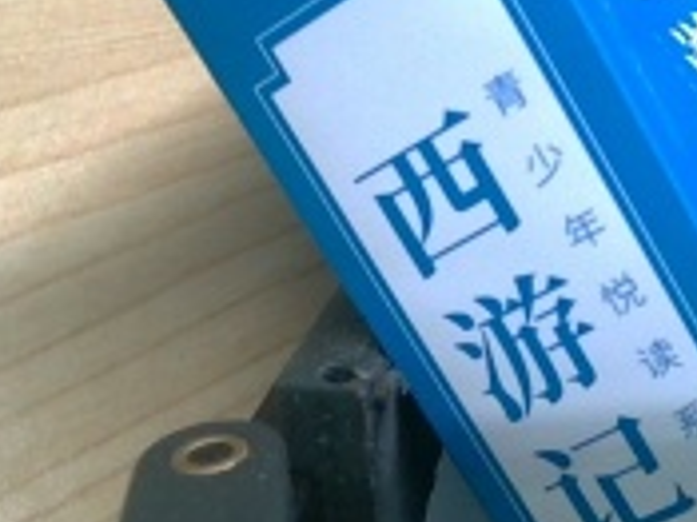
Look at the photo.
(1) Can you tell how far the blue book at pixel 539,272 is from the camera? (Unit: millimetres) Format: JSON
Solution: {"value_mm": 72}
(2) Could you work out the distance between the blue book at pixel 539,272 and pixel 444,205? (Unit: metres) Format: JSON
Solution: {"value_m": 0.010}
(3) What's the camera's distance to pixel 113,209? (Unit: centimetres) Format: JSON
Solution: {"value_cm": 15.5}
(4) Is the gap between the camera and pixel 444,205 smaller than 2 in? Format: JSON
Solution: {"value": false}
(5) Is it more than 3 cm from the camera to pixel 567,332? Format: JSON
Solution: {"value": true}
